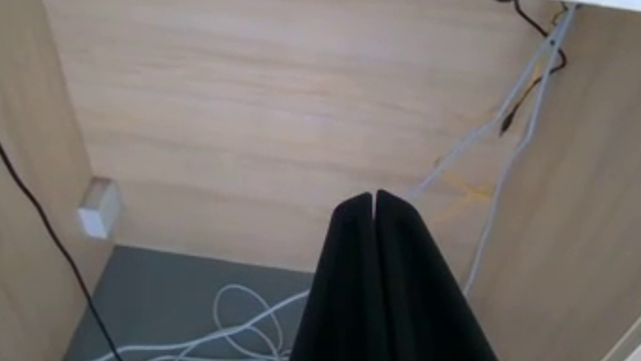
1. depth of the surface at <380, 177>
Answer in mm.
1046 mm
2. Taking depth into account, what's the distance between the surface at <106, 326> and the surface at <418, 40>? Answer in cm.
73.1 cm
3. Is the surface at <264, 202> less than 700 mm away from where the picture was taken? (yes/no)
no
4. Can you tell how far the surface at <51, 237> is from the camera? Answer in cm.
98.8 cm
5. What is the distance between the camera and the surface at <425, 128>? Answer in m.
0.959 m
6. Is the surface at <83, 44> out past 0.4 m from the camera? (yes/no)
yes
